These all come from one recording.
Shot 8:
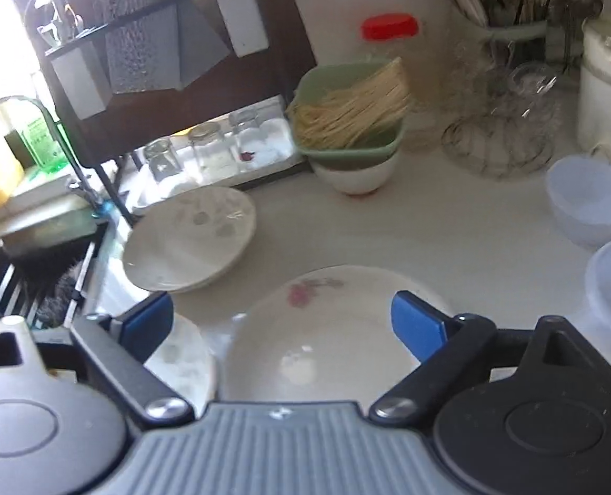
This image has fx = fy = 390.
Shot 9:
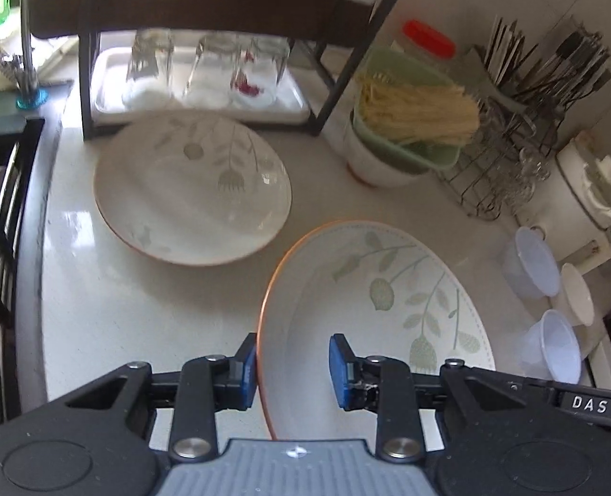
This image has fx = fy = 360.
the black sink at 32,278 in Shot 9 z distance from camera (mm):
233
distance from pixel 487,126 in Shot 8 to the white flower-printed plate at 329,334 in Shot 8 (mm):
413
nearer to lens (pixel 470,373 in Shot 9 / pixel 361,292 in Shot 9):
pixel 470,373 in Shot 9
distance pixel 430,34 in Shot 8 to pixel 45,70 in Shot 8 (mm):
565
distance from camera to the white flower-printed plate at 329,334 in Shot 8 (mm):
360
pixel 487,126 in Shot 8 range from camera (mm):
534
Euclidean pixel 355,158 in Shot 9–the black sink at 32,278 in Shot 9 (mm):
355
